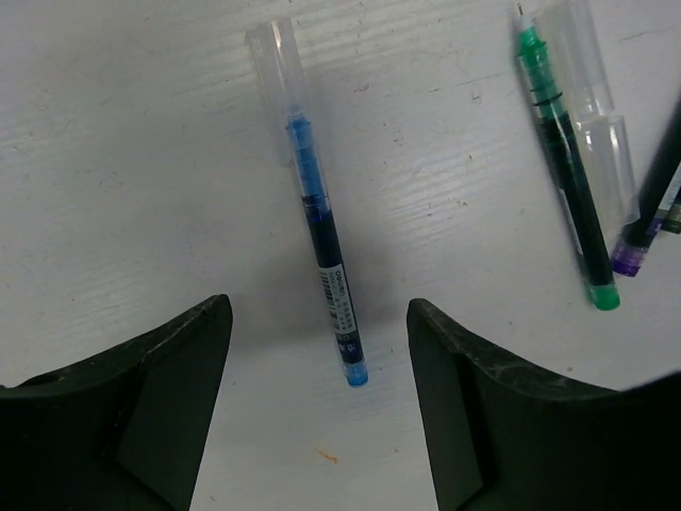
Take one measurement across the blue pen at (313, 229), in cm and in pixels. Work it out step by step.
Real size ≈ 14.3 cm
Edge pixels: (267, 23), (349, 384)
Apparent size = √((349 − 267)² + (384 − 23)²) = 370 px
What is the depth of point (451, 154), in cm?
15.4
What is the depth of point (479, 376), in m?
0.079
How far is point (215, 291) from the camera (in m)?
0.168
